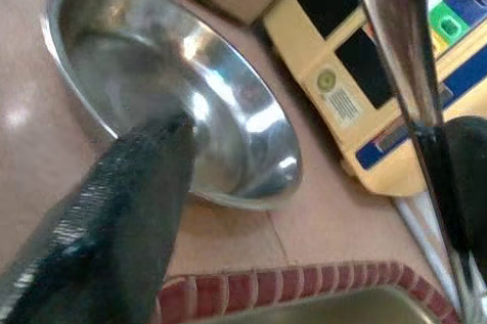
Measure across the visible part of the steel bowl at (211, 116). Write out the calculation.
Actual size ≈ 15.5 cm
Opposite edges: (47, 9), (300, 174)
Apparent size = sqrt((300 - 47)^2 + (174 - 9)^2) = 302 px
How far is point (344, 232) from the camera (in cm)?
29.7
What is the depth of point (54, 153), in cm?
16.5
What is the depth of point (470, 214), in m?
0.086
